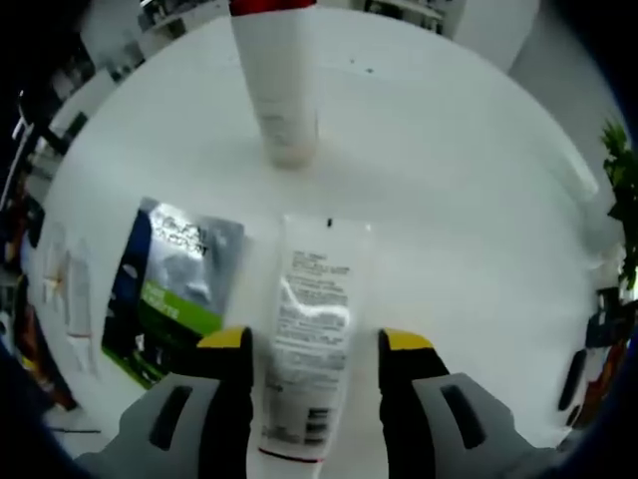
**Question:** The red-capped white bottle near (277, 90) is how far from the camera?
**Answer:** roughly 3.6 inches

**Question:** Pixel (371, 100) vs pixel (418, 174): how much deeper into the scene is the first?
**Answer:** roughly 1.2 inches

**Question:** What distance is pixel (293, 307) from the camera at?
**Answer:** roughly 5.0 inches

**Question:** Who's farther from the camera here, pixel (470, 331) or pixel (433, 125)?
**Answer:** pixel (433, 125)

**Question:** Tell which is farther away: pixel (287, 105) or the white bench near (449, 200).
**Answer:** the white bench near (449, 200)

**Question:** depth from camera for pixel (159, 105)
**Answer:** roughly 8.1 inches

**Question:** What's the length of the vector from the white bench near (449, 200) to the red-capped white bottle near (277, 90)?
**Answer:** roughly 6.2 inches

